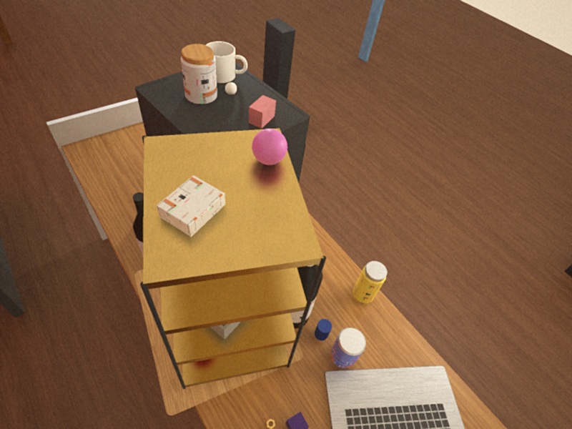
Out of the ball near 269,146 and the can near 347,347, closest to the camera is the ball.
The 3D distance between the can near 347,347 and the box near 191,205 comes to 23 inches.
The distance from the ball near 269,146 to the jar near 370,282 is 22 inches.
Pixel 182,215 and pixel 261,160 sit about 7 inches from each other.
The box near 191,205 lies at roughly 24 inches from the camera.
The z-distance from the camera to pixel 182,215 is 23 inches.
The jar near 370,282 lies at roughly 42 inches from the camera.
